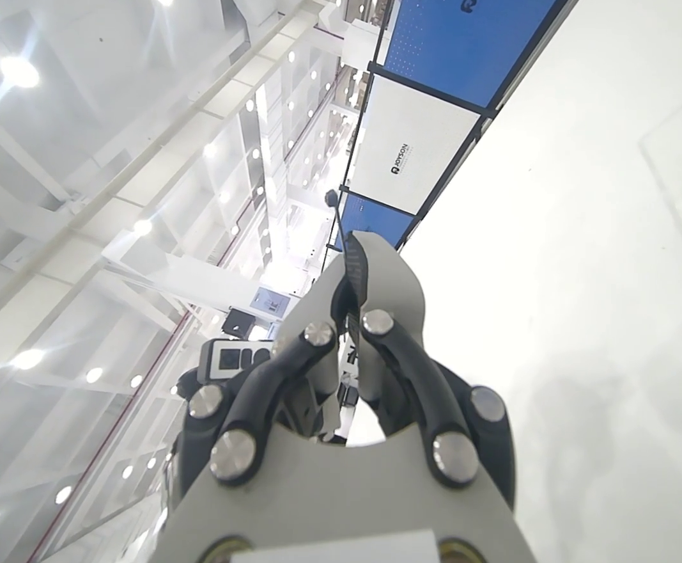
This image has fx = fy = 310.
How far back from the lens is the point at (140, 475)?
1. 2.02 m
2. 3.20 m
3. 5.06 m
4. 8.01 m
4
Which is nearer to the camera, would you say: the point at (605, 309) or the point at (95, 554)?
1. the point at (605, 309)
2. the point at (95, 554)
1
What distance is the point at (659, 551) from the camera at?
1. 0.05 m
2. 0.01 m
3. 0.11 m
4. 0.02 m
3
The point at (460, 134) — depth?
1. 1.32 m
2. 2.28 m
2
What is the depth value of the point at (302, 96)?
1. 16.76 m
2. 7.89 m
2
From this vantage point, how far off is the point at (124, 442)?
1. 7.41 m
2. 4.65 m
1
